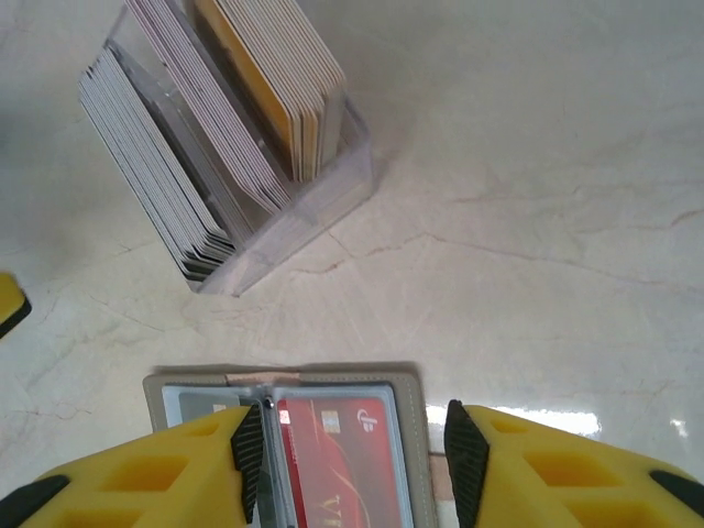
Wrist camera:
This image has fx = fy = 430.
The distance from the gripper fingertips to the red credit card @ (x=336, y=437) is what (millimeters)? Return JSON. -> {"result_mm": 121}
